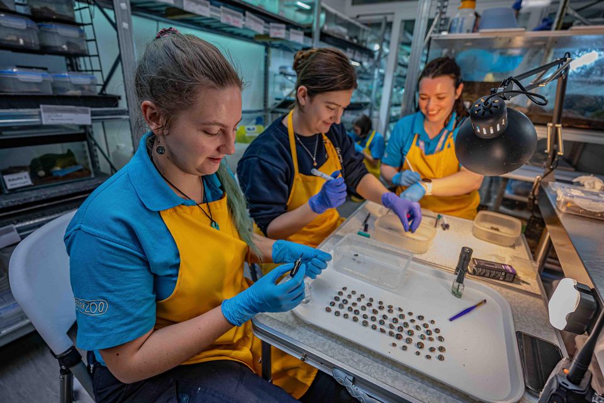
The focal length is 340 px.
**Determine the physical width of the black desk lamp seen at (x=508, y=125). [m]**
It measures about 0.180 meters.

